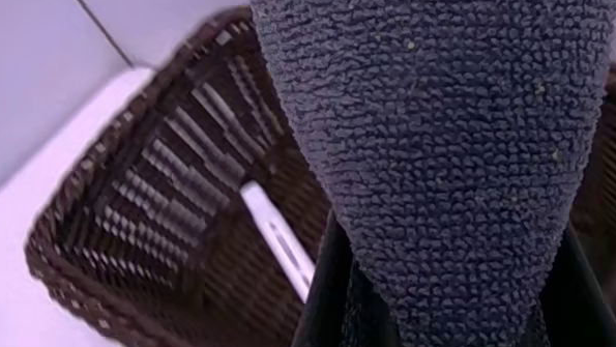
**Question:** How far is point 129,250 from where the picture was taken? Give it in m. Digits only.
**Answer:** 0.415

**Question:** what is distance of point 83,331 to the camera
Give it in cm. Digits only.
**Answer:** 45.9

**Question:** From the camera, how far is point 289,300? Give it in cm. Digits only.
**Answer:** 40.7

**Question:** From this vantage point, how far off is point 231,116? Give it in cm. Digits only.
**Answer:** 45.8

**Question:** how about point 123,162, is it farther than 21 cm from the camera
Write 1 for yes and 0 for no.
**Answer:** 1

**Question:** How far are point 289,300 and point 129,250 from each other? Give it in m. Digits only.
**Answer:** 0.100

